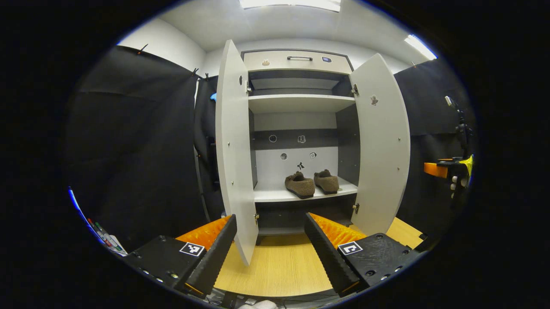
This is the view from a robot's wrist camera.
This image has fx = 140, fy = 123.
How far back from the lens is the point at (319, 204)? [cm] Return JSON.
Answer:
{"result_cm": 79.0}
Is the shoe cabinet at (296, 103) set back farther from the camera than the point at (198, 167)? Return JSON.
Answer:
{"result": false}
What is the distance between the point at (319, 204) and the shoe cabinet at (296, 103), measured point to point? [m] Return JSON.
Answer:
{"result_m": 0.680}
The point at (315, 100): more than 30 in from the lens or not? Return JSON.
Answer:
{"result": false}
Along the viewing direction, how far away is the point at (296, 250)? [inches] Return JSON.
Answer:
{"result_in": 19.1}
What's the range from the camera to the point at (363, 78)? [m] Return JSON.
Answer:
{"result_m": 0.395}
